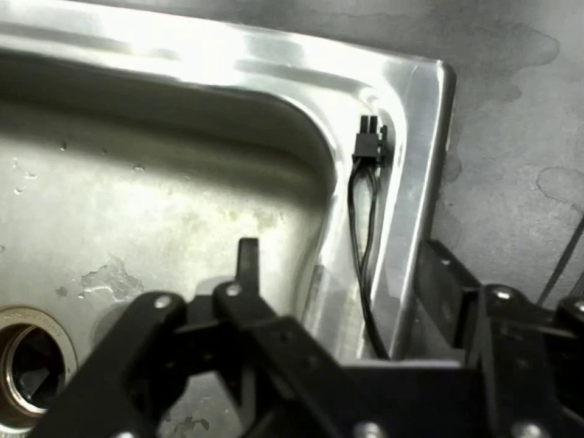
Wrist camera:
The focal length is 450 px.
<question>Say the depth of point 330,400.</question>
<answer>around 3 inches</answer>
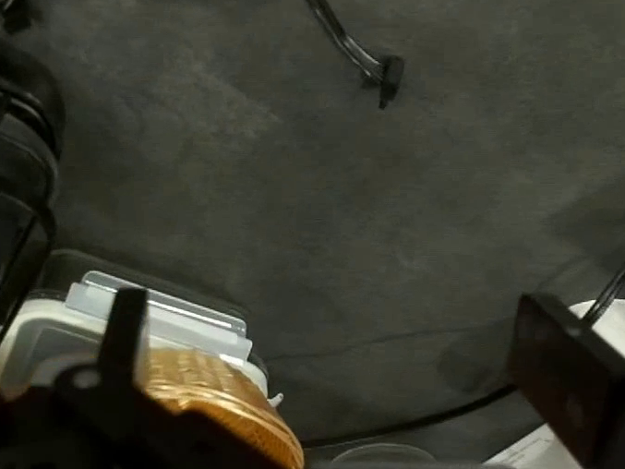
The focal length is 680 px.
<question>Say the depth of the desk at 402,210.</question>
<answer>around 18 inches</answer>
